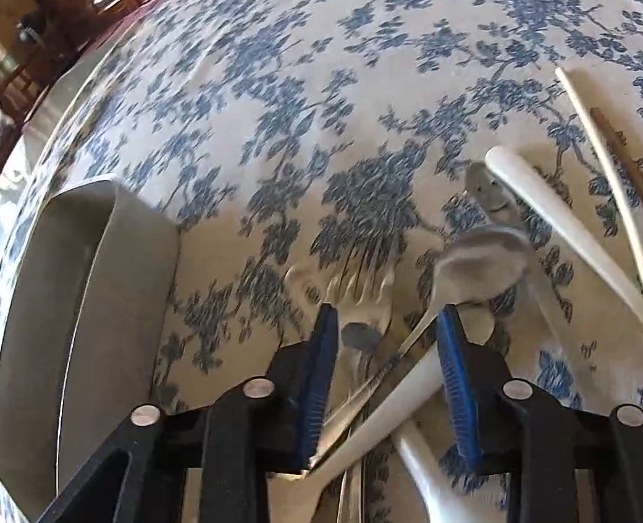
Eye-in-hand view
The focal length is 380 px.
Question: Range to point <357, 298>?
A) 9.1 in
B) 4.1 in
C) 13.5 in
D) 6.1 in
Answer: D)

Question: Point <427, 179> and point <219, 151>: which of them is farther from the lens?
A) point <427, 179>
B) point <219, 151>
Answer: B)

Question: Point <550, 85> is how far from the camera?
A) 4.3 in
B) 9.0 in
C) 12.9 in
D) 6.2 in
Answer: D)

Question: camera to point <469, 122> distance pls
A) 6.7 in
B) 3.2 in
Answer: A)

Question: What is the distance between the camera and point <271, 327>?
A) 24.6 in
B) 6.7 in
C) 46.9 in
D) 12.9 in
Answer: B)

Question: What distance separates point <546, 0> from the camera?
A) 7.2 in
B) 3.4 in
Answer: A)

Question: what's the real distance point <271, 327> to point <550, 85>
A) 7.4 in
B) 15.2 in
C) 31.3 in
D) 3.6 in
Answer: A)

